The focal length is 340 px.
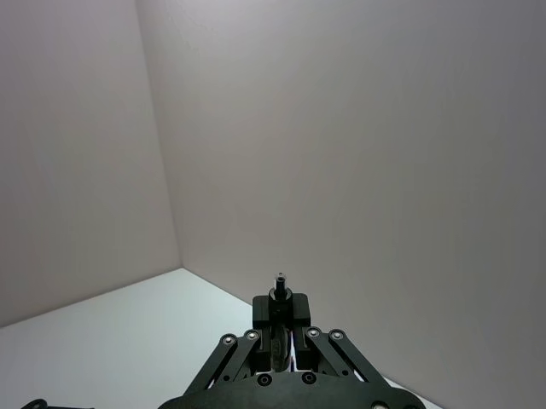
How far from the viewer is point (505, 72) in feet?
0.99

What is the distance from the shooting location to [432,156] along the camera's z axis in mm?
373

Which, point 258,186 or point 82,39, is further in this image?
point 82,39

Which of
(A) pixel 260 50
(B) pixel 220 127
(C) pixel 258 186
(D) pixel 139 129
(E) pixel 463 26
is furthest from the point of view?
(D) pixel 139 129

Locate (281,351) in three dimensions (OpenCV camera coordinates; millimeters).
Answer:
(4, 62, 142)

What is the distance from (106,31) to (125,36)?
0.05 metres

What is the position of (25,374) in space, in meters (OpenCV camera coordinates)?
(-0.461, 0.319, 0.626)

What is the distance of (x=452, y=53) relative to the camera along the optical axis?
331mm

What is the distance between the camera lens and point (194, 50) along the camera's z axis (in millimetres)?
698

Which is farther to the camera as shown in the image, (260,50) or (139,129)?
(139,129)

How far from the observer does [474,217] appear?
35.3cm

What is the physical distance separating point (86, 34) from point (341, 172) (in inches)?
28.17

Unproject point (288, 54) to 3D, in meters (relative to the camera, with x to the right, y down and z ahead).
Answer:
(0.027, -0.226, 0.500)

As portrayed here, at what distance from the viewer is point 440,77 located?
345mm

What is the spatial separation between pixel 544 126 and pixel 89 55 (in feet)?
2.92

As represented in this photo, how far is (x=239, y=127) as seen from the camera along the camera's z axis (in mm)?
640

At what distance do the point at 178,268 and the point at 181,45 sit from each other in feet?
2.01

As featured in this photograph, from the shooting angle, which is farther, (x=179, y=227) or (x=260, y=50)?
(x=179, y=227)

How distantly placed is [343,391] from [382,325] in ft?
1.37

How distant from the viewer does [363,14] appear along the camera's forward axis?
1.291 feet

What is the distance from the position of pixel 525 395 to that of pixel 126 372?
0.58 m

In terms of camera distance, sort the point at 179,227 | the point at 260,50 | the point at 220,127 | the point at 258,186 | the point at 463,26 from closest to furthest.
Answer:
the point at 463,26 < the point at 260,50 < the point at 258,186 < the point at 220,127 < the point at 179,227

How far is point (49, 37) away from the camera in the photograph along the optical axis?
74.7 cm
